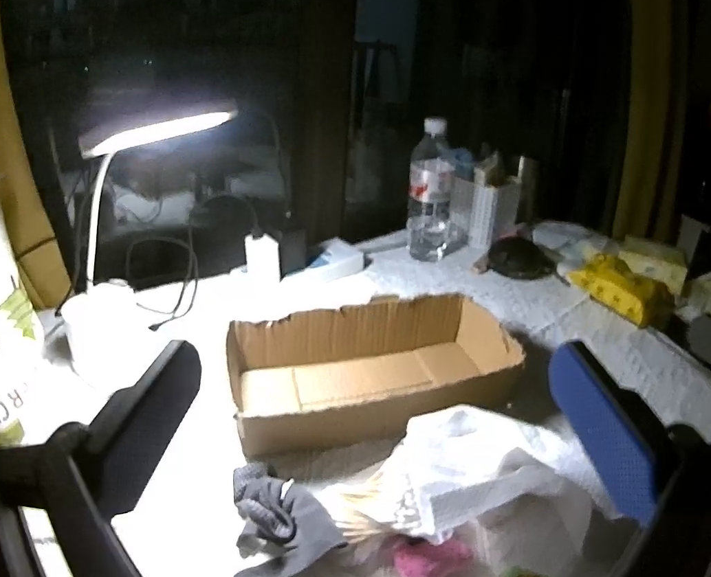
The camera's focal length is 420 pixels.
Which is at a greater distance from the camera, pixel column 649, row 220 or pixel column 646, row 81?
pixel column 649, row 220

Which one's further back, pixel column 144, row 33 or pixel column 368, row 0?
pixel column 368, row 0

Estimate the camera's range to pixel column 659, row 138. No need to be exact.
775 millimetres

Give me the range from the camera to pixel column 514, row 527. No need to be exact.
282 millimetres

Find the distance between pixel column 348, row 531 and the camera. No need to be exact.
260 millimetres

